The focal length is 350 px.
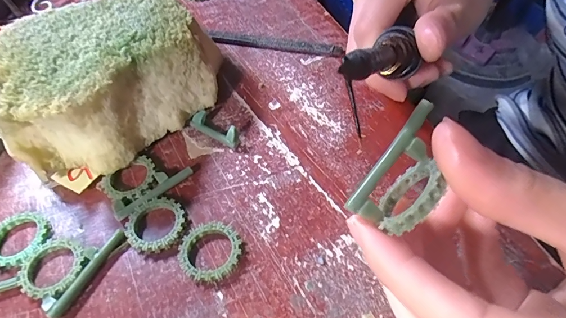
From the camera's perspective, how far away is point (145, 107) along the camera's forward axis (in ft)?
0.583

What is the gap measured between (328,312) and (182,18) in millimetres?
162

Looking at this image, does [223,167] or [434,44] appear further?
[223,167]

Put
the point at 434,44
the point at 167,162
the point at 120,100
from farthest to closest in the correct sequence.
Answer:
the point at 167,162 → the point at 120,100 → the point at 434,44

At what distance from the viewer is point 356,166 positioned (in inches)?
6.95

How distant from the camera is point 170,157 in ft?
0.615

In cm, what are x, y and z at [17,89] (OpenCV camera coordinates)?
(-11.9, -3.1, 15.8)

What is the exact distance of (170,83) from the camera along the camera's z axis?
0.601 ft

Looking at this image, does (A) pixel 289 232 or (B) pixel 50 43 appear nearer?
(A) pixel 289 232

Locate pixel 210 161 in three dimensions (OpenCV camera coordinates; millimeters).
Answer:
(-38, 1, 184)

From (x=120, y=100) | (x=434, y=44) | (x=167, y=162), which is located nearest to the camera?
(x=434, y=44)

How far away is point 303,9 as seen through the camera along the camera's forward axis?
26.6cm

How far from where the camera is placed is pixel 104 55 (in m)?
0.168

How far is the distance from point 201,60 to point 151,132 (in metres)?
0.047

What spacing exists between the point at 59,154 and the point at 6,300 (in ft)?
0.223

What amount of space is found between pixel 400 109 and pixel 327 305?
0.373 feet

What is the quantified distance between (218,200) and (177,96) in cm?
6.0

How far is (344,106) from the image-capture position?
0.202 m

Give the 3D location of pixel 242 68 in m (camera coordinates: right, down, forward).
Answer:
(-0.026, -0.058, 0.227)

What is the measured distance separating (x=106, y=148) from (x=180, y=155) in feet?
0.116

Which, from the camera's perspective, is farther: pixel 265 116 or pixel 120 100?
pixel 265 116

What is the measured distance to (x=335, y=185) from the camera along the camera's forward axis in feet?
0.558

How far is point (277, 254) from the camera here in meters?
0.152
